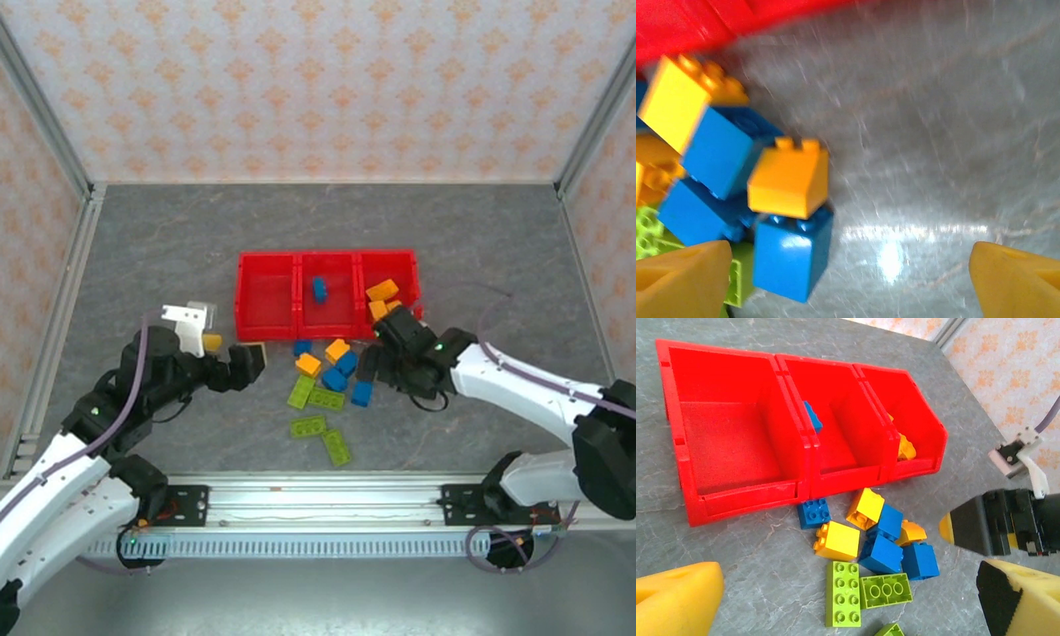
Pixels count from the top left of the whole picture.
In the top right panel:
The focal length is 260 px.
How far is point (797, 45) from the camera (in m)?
0.143
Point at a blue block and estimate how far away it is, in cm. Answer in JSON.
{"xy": [792, 255], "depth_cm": 12.9}
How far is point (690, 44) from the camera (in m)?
0.124
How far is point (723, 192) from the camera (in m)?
0.134
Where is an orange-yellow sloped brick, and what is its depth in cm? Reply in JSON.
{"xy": [790, 182], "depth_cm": 12.6}
